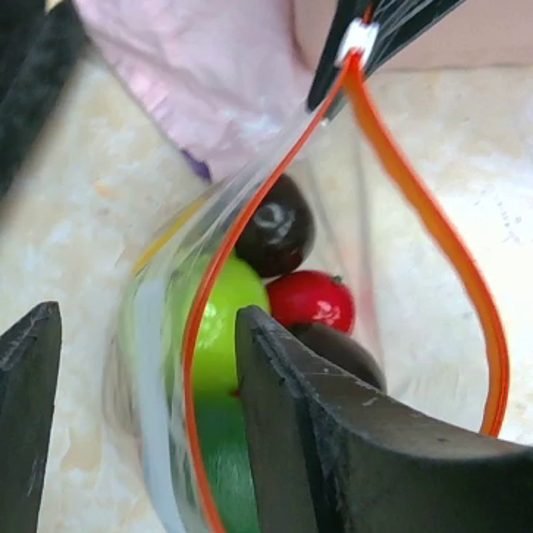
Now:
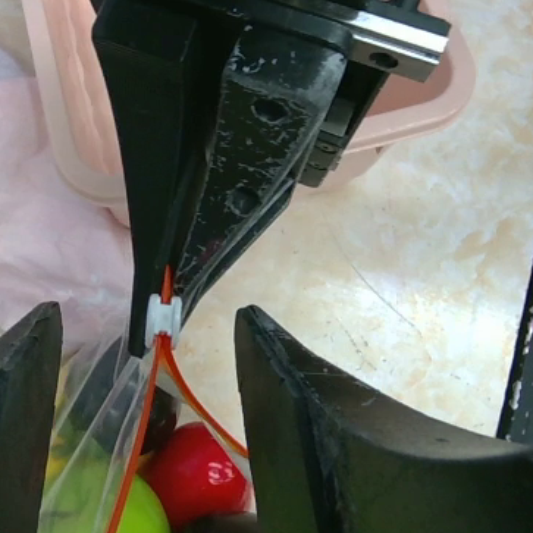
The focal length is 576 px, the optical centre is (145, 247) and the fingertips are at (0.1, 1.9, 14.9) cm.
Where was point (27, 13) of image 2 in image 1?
out of view
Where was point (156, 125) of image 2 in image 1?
out of view
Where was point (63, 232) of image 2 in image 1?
[245, 50]
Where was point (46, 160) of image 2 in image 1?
out of view
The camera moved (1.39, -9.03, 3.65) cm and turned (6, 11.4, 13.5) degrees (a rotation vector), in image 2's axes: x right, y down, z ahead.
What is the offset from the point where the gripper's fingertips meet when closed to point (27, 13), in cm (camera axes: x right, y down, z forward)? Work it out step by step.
Match in image 1: out of view, so can't triangulate
Depth: about 30.8 cm
Right of the camera = (x - centre x) * depth / focal length = (27 - 145) * 30.8 / 576 = -6.3 cm
Down from the camera = (y - centre y) * depth / focal length = (13 - 247) * 30.8 / 576 = -12.5 cm
From the fingertips = (right, down, depth) - fingertips = (-6.3, -12.5, 30.8) - (0.1, 1.9, 14.9) = (-6.4, -14.4, 15.9) cm
Between the fingers? no
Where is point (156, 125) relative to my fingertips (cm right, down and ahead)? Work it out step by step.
Match in image 1: out of view, so can't triangulate
Depth: about 13.9 cm
Right of the camera = (x - centre x) * depth / focal length = (156 - 145) * 13.9 / 576 = 0.3 cm
Down from the camera = (y - centre y) * depth / focal length = (125 - 247) * 13.9 / 576 = -2.9 cm
From the fingertips = (right, down, depth) - fingertips = (0.3, -2.9, 13.9) - (0.1, 1.9, 14.9) = (0.2, -4.8, -1.0) cm
Between the fingers? no
